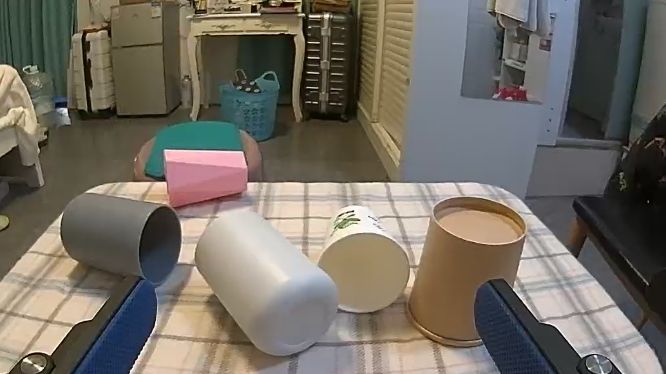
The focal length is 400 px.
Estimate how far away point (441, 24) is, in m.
1.324
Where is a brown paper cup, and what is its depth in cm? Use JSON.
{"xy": [476, 238], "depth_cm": 25.6}
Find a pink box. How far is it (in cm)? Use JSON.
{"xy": [198, 174], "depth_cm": 44.4}
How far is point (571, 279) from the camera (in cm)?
32.5
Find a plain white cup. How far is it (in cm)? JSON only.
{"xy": [369, 267], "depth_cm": 29.2}
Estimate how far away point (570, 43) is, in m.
1.360
